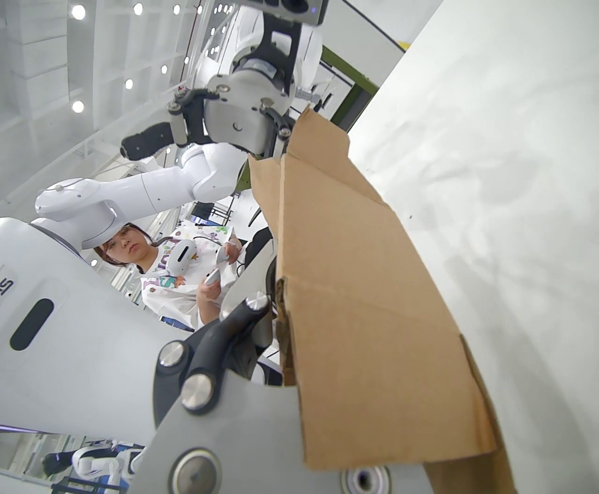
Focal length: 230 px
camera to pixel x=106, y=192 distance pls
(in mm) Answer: 440mm.
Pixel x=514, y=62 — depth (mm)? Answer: 224mm.
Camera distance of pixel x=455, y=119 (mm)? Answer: 280mm.
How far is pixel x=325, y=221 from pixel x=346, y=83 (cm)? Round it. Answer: 116cm.
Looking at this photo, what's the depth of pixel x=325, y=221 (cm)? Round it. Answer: 9cm.
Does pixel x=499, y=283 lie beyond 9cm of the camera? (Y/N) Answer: Y.
